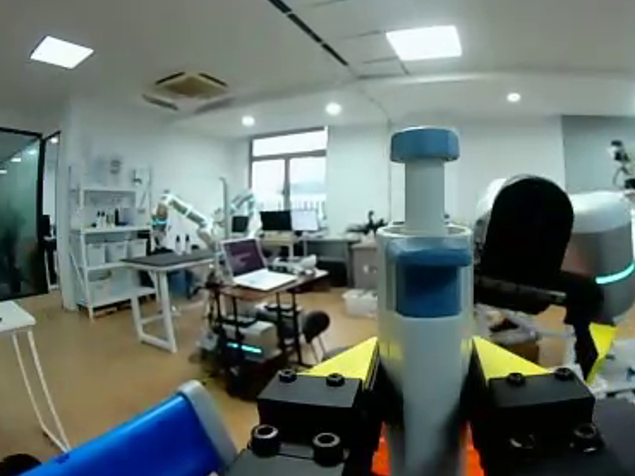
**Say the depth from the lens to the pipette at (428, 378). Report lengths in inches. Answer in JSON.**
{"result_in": 3.2}

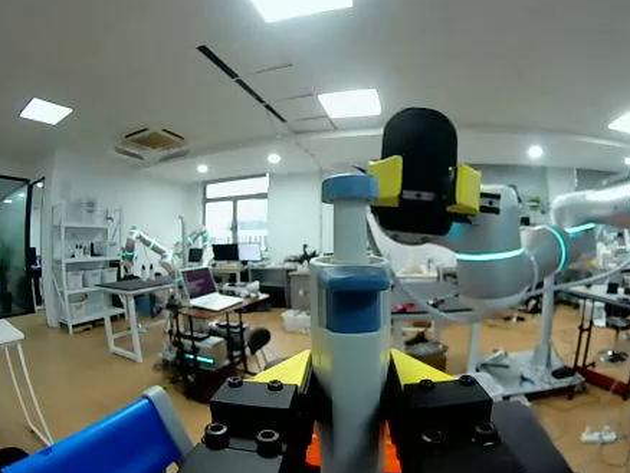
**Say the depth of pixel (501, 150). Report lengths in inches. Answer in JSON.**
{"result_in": 156.8}

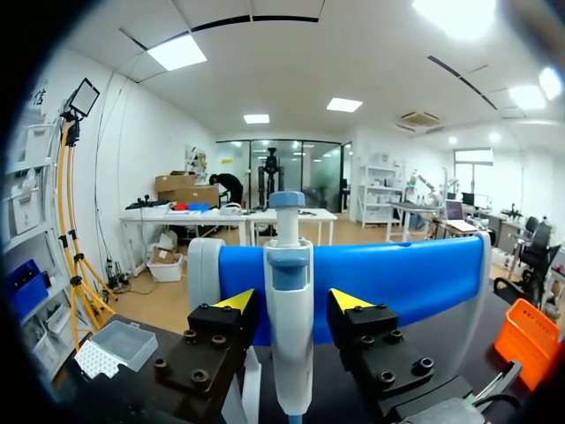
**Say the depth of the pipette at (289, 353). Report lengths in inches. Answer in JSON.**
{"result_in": 3.1}

